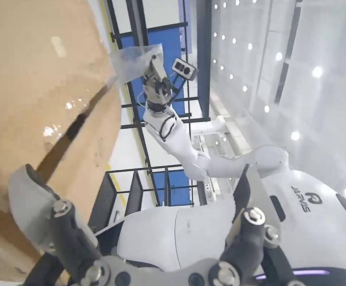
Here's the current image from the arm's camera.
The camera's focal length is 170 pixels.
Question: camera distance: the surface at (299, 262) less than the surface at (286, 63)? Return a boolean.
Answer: True

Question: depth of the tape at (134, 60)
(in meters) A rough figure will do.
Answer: 0.4

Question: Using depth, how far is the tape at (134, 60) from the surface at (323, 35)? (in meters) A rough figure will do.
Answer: 5.4

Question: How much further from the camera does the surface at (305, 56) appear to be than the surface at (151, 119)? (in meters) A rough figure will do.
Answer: 3.9

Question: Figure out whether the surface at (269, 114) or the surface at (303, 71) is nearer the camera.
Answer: surface at (303, 71)

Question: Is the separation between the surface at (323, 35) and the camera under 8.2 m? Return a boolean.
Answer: True

